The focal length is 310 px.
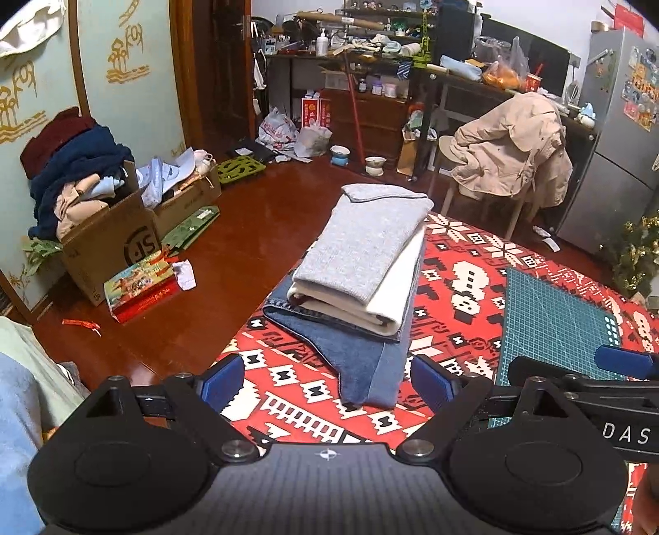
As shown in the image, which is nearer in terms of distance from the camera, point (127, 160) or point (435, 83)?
point (127, 160)

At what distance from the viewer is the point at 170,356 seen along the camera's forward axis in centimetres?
90.4

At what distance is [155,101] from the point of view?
3.867ft

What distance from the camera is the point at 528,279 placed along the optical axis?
1.612ft

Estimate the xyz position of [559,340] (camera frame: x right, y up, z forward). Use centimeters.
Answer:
(38.0, -8.7, 39.5)

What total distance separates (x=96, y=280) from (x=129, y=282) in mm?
149

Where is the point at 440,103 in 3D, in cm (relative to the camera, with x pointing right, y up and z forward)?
(69.3, 114.1, 156.1)

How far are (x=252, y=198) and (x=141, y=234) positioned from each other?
64.7cm

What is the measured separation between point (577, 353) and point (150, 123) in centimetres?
184.1

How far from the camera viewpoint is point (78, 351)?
0.867 meters

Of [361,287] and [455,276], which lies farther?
[455,276]

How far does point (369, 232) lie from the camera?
0.381 metres

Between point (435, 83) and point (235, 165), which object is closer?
point (435, 83)

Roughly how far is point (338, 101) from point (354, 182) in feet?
1.807

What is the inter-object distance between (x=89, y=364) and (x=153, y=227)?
0.611m

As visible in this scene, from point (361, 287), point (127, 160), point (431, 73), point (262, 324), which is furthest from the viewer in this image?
point (431, 73)

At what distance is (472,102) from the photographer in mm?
1452

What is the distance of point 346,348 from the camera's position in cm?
36.1

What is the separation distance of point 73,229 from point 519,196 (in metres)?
1.661

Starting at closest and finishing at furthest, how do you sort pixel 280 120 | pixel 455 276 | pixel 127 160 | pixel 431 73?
pixel 455 276 → pixel 127 160 → pixel 431 73 → pixel 280 120

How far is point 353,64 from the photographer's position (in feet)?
4.792

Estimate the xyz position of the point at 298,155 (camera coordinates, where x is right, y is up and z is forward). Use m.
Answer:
(-0.198, 0.872, 1.888)

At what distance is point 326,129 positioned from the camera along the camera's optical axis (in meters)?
1.803
